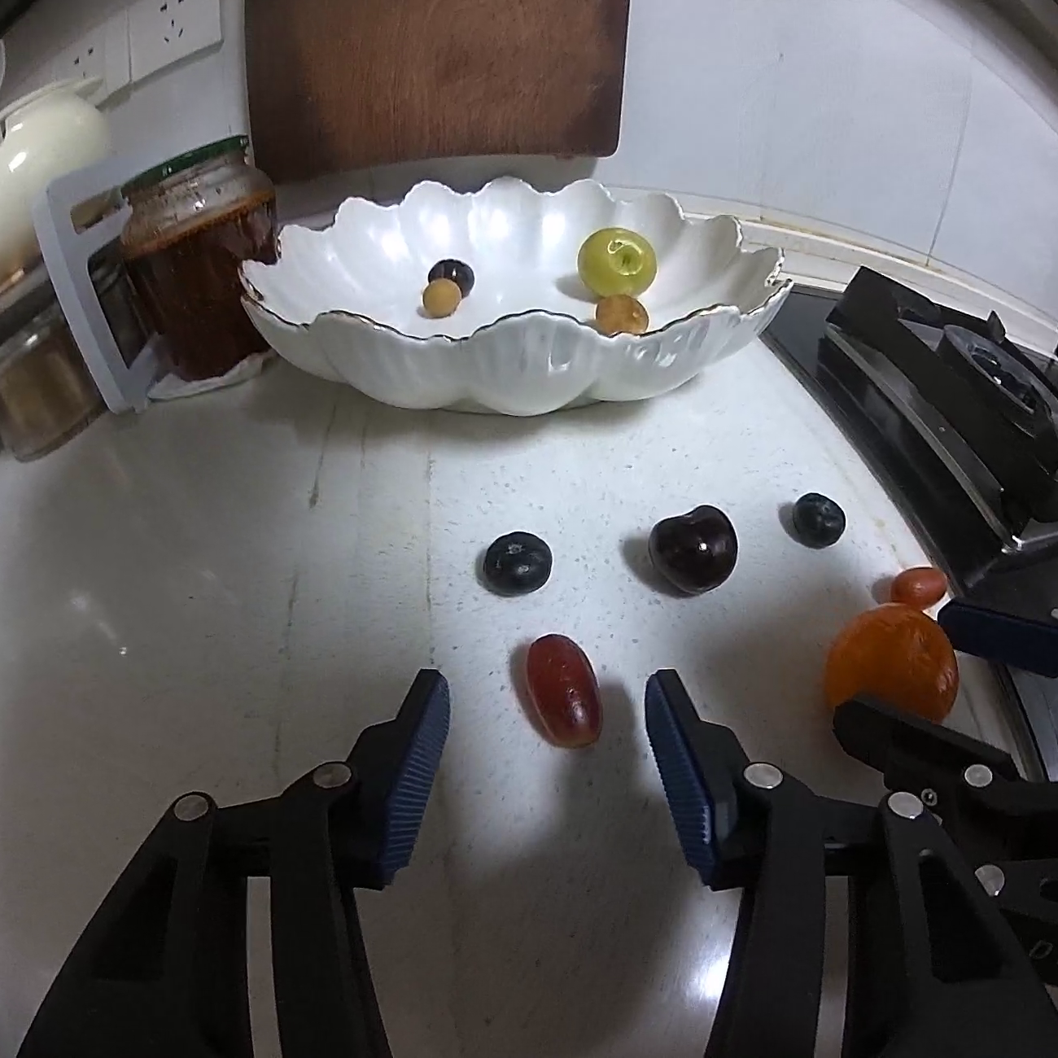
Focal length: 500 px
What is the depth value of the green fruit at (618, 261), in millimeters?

The green fruit at (618, 261) lies at roughly 253 millimeters from the camera.

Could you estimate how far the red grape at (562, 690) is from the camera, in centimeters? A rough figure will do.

Relative to the camera, the red grape at (562, 690) sits at a depth of 13 centimeters.

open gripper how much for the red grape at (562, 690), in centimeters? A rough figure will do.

Edge to edge, the red grape at (562, 690) spans 2 centimeters.

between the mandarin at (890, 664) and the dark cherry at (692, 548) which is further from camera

As for the mandarin at (890, 664) and the dark cherry at (692, 548), the farther away is the dark cherry.

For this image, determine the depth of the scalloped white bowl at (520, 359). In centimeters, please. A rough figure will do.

The depth of the scalloped white bowl at (520, 359) is 15 centimeters.

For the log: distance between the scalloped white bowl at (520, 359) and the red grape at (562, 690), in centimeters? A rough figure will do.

The estimated distance from the red grape at (562, 690) to the scalloped white bowl at (520, 359) is 10 centimeters.

